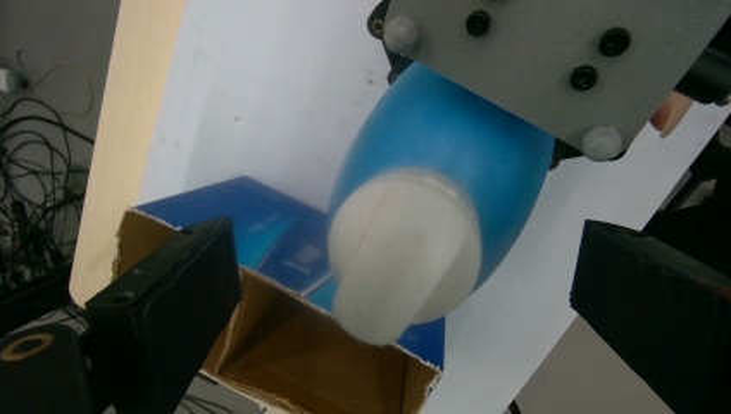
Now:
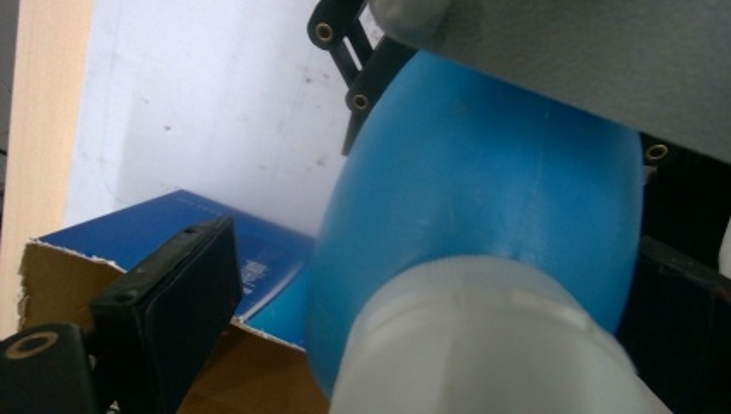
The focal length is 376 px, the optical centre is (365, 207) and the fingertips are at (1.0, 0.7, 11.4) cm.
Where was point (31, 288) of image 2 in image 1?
[124, 250]
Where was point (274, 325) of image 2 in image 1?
[330, 302]
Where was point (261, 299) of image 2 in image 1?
[318, 278]
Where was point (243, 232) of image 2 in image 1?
[300, 218]
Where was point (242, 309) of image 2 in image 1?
[300, 286]
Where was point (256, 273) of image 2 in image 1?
[312, 256]
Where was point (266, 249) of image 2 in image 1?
[319, 235]
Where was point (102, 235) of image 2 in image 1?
[183, 209]
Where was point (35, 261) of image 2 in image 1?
[130, 226]
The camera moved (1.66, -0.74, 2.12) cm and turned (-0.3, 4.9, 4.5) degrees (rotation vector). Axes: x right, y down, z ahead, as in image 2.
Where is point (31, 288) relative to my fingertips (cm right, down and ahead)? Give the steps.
In image 1: (124, 250)
Lens distortion: small
With the camera's turn undone = (124, 250) rotated by (0.3, -4.9, -4.5) degrees = (81, 272)
Disparity in x = 81 - 31 = 50 px
Pixels from centre = 81 - 365 = -284 px
Depth = (focal length * move right - pixels from centre * move ahead) / disparity = (376 * 1.66 - (-284) * 2.12) / 50 = (624.16 - (-602.08)) / 50 = 1226.24 / 50 = 24.5 cm
Right of the camera ≈ -22.0 cm
Down from the camera ≈ 5.4 cm
Offset = (right, down, depth) - fingertips = (-22.0, 5.4, 24.5) - (1.0, 0.7, 11.4) = (-23.0, 4.7, 13.1) cm
Is that point where the fingertips would close? no
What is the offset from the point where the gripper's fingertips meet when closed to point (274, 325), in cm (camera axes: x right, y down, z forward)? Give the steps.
In image 1: (330, 302)
Lens distortion: small
With the camera's turn undone = (330, 302) rotated by (0.3, -4.9, -4.5) degrees = (305, 305)
Disparity in x = 305 - 274 = 31 px
Pixels from centre = 305 - 365 = -60 px
Depth = (focal length * move right - pixels from centre * move ahead) / disparity = (376 * 1.66 - (-60) * 2.12) / 31 = (624.16 - (-127.2)) / 31 = 751.36 / 31 = 24.2 cm
Right of the camera = (x - centre x) * depth / focal length = (274 - 365) * 24.2 / 376 = -5.9 cm
Down from the camera = (y - centre y) * depth / focal length = (325 - 207) * 24.2 / 376 = 7.6 cm
Offset = (right, down, depth) - fingertips = (-5.9, 7.6, 24.2) - (1.0, 0.7, 11.4) = (-6.9, 6.9, 12.8) cm
Is that point where the fingertips would close? no
